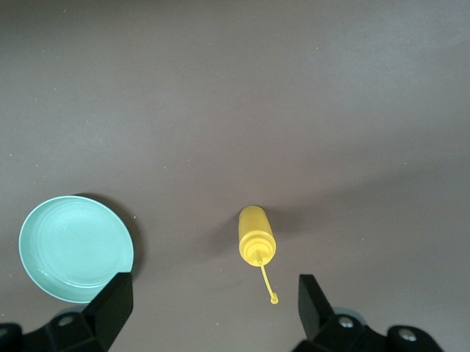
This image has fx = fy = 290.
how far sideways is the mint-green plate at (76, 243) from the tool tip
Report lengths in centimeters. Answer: 27.5 centimeters left.
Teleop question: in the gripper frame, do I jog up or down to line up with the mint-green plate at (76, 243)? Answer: Down.
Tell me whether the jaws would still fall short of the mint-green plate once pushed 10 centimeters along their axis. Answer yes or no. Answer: Yes
